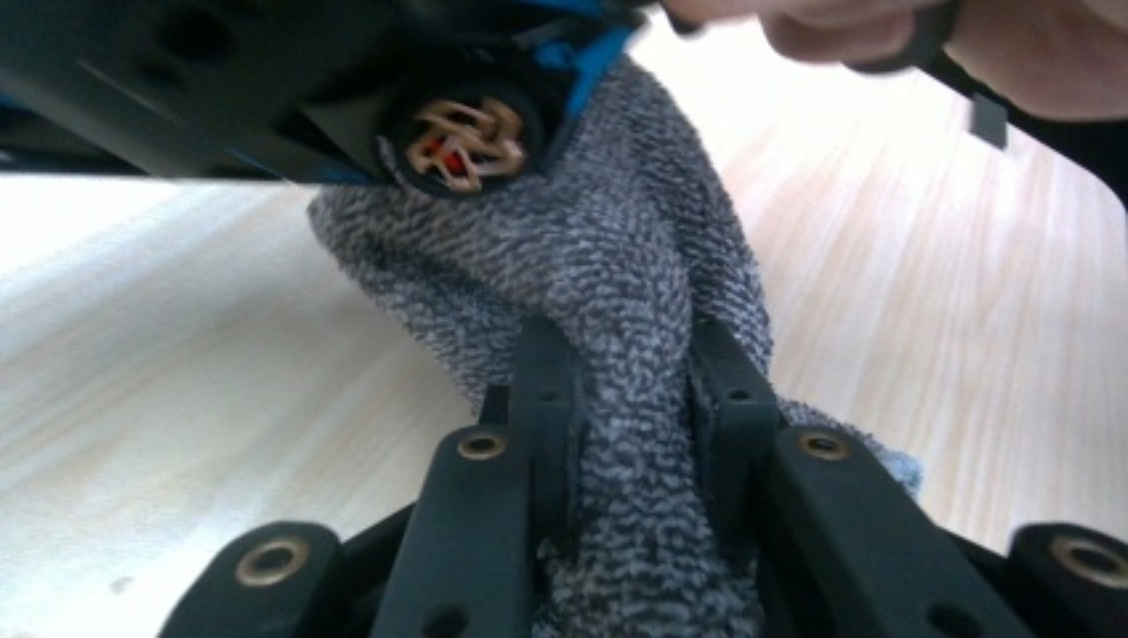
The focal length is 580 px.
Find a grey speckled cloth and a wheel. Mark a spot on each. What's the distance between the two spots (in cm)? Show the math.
Grey speckled cloth: pixel (605, 245), depth ≈ 9.0 cm
Wheel: pixel (466, 128), depth ≈ 7.5 cm
Gap across the image ≈ 2.3 cm
Depth gap = 9.0 - 7.5 = 1.5 cm
Straight-line distance = √(gap across the image² + depth gap²) = √(2.3² + 1.5²) = 2.7 cm
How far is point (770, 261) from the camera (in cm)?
21.5
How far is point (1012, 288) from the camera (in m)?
0.250
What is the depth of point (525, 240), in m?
0.091
